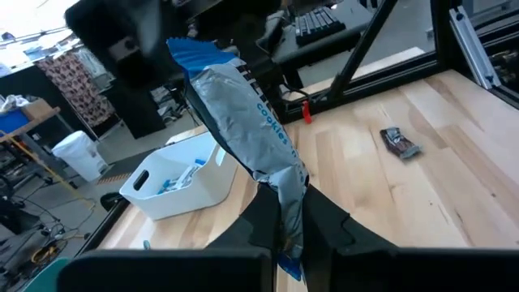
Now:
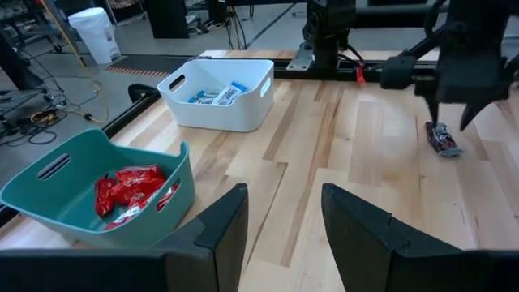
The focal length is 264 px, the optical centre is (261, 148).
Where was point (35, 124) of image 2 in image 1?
[36, 264]
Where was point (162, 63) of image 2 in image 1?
hidden
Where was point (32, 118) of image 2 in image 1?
[33, 259]
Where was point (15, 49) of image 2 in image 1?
[5, 198]
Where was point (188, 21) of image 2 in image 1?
[161, 113]
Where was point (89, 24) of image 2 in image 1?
[71, 149]
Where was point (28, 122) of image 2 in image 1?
[30, 264]
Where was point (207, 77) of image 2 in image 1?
[170, 164]
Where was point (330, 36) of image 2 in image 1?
[268, 87]
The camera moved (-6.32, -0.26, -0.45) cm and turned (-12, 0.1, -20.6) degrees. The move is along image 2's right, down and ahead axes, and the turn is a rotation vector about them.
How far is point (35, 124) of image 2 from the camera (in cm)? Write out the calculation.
In image 1: (36, 264)
Lens distortion: small
With the camera's turn undone = (36, 264) rotated by (12, -0.1, 20.6) degrees = (27, 123)
Parallax in x = 27 - 35 = -8 px, too small to triangulate
Depth: about 244.2 cm
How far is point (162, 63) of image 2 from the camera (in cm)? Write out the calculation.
In image 1: hidden, so can't triangulate
Depth: about 331.7 cm
